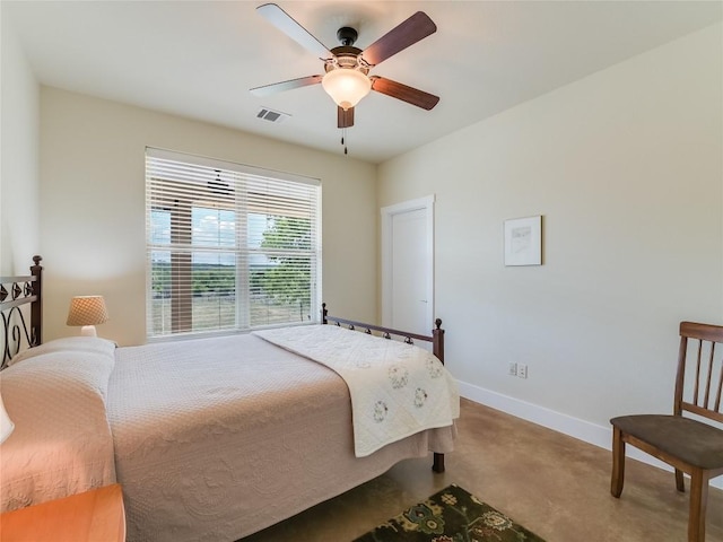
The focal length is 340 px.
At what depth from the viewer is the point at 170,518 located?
1.24m

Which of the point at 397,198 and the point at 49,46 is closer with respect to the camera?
the point at 49,46

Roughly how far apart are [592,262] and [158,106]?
3.87 metres

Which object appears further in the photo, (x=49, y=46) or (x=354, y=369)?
(x=49, y=46)

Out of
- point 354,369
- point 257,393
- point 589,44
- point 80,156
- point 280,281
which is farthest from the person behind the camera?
point 280,281

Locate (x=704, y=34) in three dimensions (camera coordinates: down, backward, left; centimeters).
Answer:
(-145, -208, -209)

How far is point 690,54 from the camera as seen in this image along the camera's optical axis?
214cm

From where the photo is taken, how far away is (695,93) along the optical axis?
213 centimetres

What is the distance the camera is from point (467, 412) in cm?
317

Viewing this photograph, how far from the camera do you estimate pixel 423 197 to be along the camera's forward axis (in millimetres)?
3990

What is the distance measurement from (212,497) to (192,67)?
8.80ft

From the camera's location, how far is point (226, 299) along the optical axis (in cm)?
355

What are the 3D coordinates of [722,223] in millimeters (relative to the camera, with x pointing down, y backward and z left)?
(-288, -2041, -2164)

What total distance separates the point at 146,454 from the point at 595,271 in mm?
2965

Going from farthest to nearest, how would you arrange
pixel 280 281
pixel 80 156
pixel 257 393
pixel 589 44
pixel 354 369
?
pixel 280 281
pixel 80 156
pixel 589 44
pixel 354 369
pixel 257 393

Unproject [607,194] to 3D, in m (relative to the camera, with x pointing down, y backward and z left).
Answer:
(-0.57, -2.53, -1.82)

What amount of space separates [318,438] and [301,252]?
107 inches

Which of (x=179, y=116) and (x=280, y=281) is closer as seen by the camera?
(x=179, y=116)

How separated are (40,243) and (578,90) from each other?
4.36m

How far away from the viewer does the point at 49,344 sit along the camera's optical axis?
5.81ft

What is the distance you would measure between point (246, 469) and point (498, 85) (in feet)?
10.1

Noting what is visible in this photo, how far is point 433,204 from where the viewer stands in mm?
3865

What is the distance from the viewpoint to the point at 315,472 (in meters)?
1.60
